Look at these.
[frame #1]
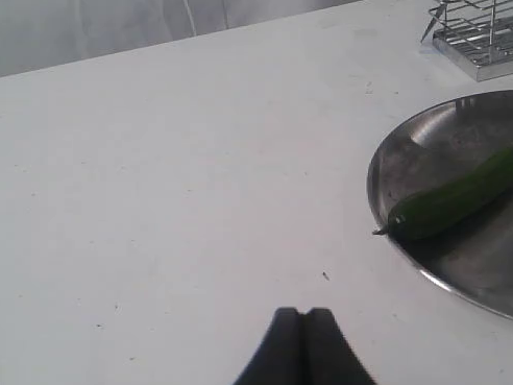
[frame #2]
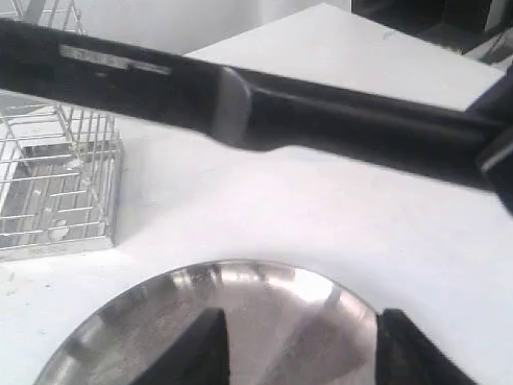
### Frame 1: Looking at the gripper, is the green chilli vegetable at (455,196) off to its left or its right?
right

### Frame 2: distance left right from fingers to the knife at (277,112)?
6 millimeters left

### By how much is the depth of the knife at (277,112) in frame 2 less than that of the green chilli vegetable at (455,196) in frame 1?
223 millimeters

